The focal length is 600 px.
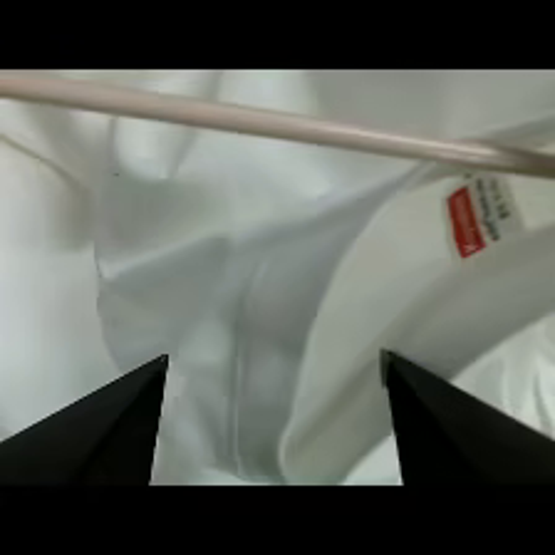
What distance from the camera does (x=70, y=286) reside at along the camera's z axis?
305mm

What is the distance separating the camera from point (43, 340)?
0.301m

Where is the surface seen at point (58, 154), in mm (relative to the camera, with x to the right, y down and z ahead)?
(-99, -65, 294)

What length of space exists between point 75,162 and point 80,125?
1.9 centimetres

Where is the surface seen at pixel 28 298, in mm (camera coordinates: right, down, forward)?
(-115, 6, 297)

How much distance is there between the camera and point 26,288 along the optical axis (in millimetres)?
297

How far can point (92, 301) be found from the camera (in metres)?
0.310

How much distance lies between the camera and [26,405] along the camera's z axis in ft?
0.983

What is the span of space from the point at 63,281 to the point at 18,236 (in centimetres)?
3.1

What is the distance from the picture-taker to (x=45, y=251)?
30.0cm

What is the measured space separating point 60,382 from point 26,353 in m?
0.023

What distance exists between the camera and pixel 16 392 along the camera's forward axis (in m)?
0.297

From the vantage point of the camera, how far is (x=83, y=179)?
29.7 centimetres

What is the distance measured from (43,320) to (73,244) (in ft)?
0.137

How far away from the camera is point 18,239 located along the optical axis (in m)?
0.294

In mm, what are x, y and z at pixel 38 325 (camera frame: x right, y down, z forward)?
(-111, 20, 300)

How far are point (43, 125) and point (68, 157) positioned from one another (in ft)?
0.061
